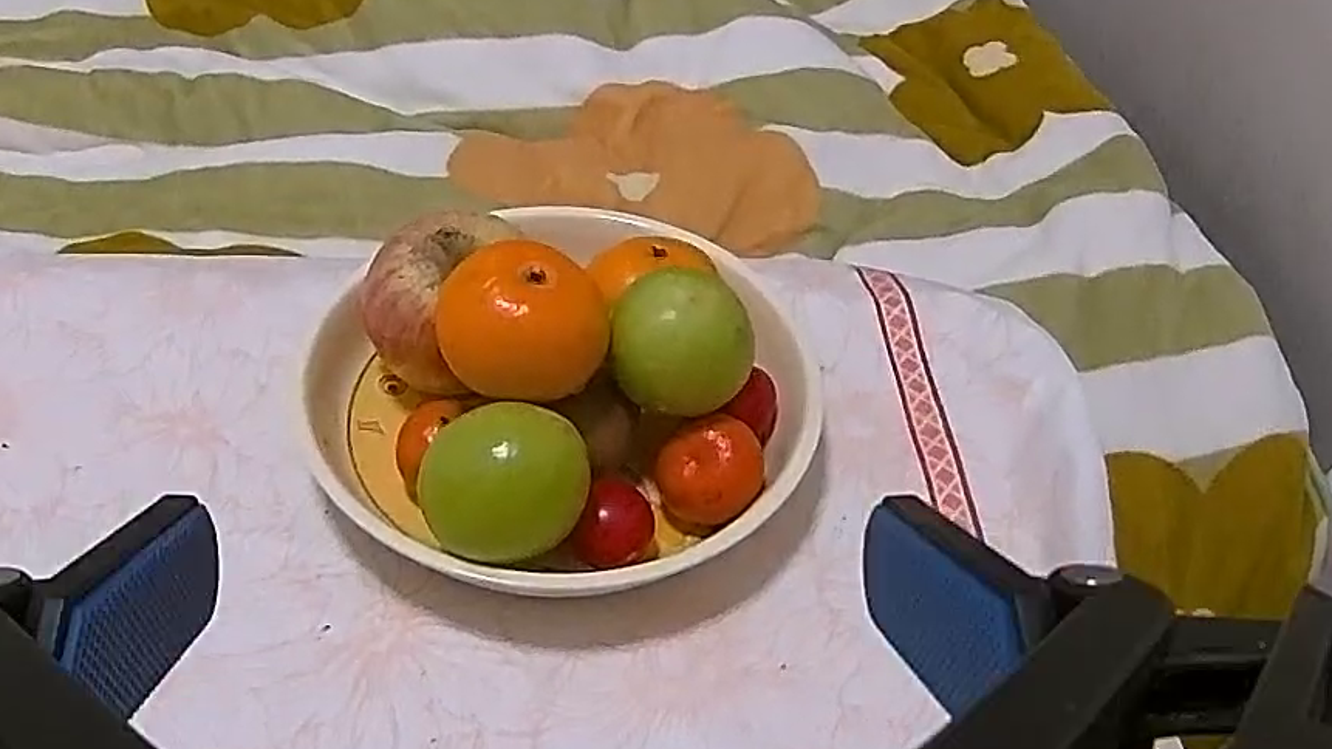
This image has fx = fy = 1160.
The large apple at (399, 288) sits 424 mm from the camera.
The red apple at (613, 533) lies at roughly 380 mm from the camera.
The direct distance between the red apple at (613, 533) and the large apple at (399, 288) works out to 119 mm.
